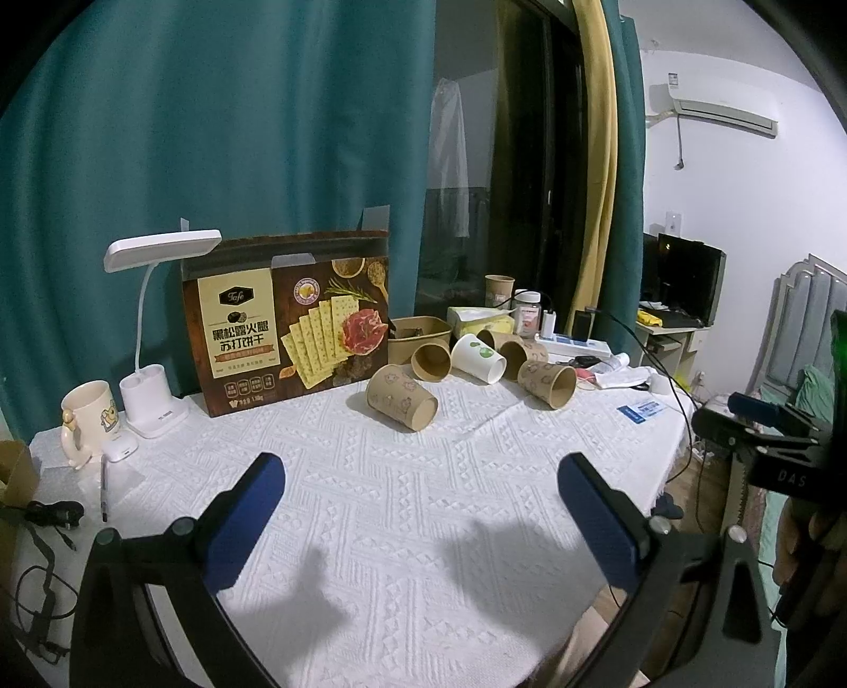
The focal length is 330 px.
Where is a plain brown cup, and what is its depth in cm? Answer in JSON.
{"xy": [431, 362], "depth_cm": 60.3}
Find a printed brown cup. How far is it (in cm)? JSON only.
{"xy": [547, 378], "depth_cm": 48.8}
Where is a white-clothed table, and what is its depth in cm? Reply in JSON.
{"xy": [403, 503], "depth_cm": 32.5}
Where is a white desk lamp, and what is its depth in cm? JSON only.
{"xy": [146, 395], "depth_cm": 37.1}
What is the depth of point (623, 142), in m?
0.827
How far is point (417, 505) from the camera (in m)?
0.325
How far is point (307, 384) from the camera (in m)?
0.516
